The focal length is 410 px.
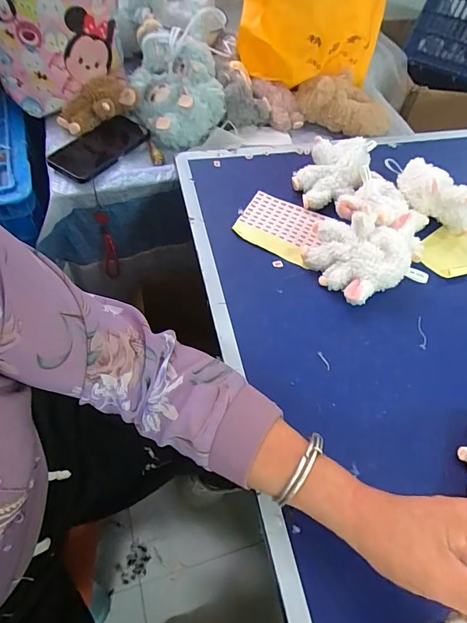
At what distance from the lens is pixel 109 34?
641mm

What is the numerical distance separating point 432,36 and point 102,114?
124.3cm

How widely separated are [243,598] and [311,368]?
581 mm

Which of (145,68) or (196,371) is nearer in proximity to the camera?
(196,371)

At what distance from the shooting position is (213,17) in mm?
696

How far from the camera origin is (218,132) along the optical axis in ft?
2.241

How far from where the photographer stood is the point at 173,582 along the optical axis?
2.578ft

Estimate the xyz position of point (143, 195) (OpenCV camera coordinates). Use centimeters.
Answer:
(-14.3, -18.2, 64.1)

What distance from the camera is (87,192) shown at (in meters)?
0.610

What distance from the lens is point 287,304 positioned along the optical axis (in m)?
0.501

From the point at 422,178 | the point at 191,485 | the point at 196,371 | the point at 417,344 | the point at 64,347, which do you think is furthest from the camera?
the point at 191,485

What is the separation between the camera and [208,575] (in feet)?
2.609

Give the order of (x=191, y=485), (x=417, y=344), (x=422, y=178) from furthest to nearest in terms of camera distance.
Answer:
(x=191, y=485), (x=422, y=178), (x=417, y=344)

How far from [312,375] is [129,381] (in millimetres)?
204

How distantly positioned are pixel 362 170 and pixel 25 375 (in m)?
0.503

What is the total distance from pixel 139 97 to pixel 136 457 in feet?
1.823

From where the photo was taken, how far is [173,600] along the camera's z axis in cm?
77.1

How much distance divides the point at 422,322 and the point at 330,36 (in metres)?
0.475

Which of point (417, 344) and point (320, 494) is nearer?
point (320, 494)

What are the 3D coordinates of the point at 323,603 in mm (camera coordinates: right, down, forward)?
(76, 246, 343)

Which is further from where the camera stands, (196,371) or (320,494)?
(196,371)

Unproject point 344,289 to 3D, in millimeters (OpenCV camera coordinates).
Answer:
(138, -28, 503)

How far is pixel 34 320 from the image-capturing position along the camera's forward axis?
279 mm
